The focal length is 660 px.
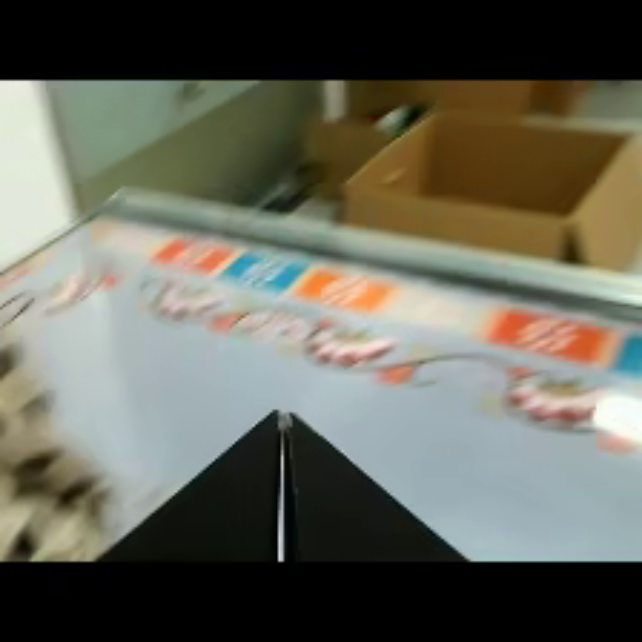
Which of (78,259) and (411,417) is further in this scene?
(78,259)

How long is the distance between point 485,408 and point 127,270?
0.68 m

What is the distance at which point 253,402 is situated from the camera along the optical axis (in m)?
0.81

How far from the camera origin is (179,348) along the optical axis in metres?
0.93

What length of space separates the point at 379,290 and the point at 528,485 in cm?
41.4

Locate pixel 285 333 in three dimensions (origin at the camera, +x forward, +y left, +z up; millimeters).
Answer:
(929, -9, 31)

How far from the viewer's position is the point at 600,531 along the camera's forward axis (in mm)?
600

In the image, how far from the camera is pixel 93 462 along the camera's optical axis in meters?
0.76

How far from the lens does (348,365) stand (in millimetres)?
851

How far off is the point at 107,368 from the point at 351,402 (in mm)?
351

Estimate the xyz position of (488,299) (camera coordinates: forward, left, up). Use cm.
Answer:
(93.1, -29.7, 8.0)

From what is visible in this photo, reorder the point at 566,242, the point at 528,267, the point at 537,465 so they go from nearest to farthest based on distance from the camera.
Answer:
the point at 537,465
the point at 528,267
the point at 566,242

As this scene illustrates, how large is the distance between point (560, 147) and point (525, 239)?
14.84 inches

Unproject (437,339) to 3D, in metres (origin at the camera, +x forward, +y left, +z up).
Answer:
(0.871, -0.210, 0.022)

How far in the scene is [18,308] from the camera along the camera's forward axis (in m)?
1.09

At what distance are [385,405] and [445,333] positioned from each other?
0.543 feet

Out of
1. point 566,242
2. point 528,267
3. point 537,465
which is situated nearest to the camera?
point 537,465

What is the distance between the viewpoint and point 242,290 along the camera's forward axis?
104.0cm

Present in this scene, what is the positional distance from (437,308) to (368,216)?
1.00 meters

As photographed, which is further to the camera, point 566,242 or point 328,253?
point 566,242

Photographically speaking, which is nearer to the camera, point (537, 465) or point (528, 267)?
point (537, 465)

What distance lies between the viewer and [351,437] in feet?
2.43

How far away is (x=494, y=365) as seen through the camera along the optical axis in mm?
812
